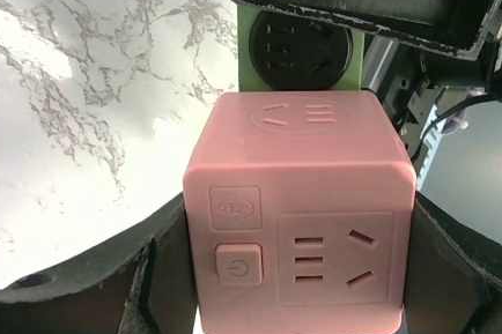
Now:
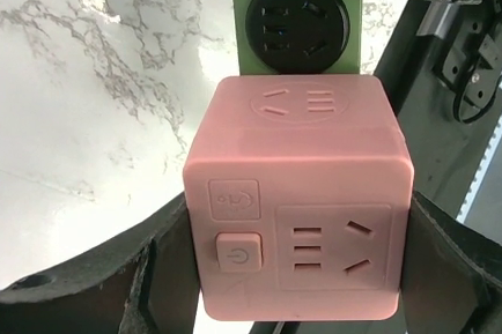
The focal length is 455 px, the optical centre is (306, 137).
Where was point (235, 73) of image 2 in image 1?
[182, 115]
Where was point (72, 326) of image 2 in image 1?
on the gripper
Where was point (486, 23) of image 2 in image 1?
[413, 81]
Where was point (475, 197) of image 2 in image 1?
hidden
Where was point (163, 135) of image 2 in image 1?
[101, 178]
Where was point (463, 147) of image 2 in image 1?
hidden
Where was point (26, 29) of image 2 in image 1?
out of view
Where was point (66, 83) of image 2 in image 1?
out of view
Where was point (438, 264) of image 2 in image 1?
on the gripper
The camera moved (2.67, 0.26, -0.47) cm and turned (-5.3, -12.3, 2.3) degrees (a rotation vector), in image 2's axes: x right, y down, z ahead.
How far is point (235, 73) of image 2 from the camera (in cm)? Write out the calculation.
Match in image 1: (182, 115)
Lens distortion: small
Without the rotation = (182, 115) rotated by (5.3, 12.3, -2.3) degrees = (280, 77)
Parallax in x = 280 - 235 = 45 px
Pixels from centre = 280 - 306 = -26 px
Depth = (focal length × move right - pixels from centre × move ahead) / parallax = (455 × 2.67 - (-26) × (-0.47)) / 45 = (1214.85 - 12.22) / 45 = 1202.63 / 45 = 26.7 cm
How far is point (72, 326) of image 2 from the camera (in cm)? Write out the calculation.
Match in image 1: it moves with the camera, so can't triangulate
Depth by eye ≈ 5.9 cm
